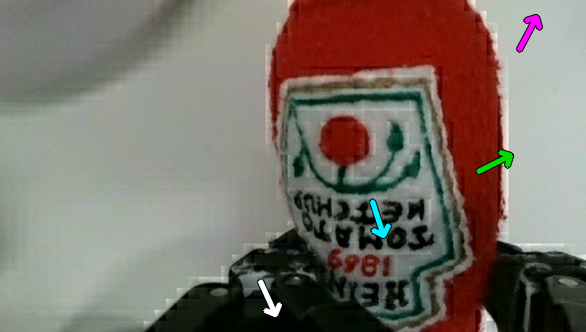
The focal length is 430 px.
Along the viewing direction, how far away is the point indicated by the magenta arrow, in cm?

22 cm.

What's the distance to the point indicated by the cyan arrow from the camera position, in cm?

12 cm.

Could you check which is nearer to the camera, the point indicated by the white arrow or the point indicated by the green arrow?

The point indicated by the white arrow.

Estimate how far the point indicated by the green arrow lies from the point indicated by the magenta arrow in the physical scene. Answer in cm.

7 cm.

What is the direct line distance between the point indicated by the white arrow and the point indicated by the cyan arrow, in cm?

4 cm.

